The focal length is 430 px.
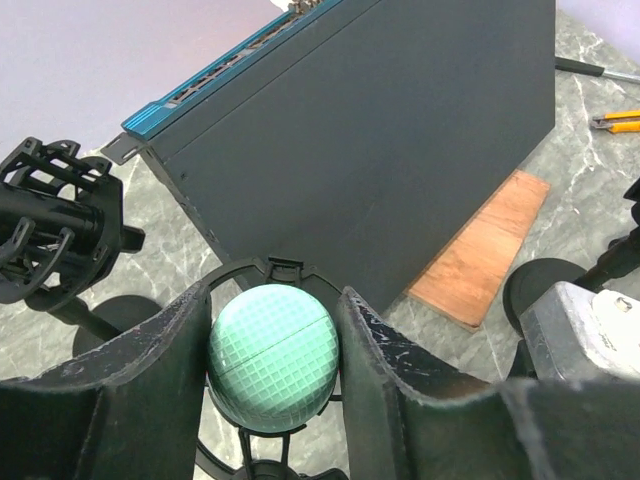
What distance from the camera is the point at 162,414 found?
8.5 cm

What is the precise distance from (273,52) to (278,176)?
0.081 m

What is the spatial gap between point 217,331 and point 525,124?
1.654 ft

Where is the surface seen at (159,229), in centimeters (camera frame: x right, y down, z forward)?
(-20.5, -1.3, 54.0)

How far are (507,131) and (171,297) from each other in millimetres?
428

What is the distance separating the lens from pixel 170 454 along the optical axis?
9.1 cm

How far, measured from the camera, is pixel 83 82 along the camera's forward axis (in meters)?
0.528

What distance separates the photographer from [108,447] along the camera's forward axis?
6.0 cm

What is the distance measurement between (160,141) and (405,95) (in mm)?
212

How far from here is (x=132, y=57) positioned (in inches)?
21.17

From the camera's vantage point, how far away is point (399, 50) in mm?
343

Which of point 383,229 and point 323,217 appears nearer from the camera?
point 323,217

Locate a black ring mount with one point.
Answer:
(273, 268)

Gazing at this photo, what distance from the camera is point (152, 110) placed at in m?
0.259

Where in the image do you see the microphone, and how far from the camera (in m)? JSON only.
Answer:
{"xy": [273, 356], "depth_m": 0.114}

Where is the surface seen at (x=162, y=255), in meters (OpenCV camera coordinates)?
(-0.195, 0.019, 0.523)

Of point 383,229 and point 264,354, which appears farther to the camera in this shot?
point 383,229

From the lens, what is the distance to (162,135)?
0.243 meters

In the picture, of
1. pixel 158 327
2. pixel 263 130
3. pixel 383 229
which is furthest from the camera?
pixel 383 229
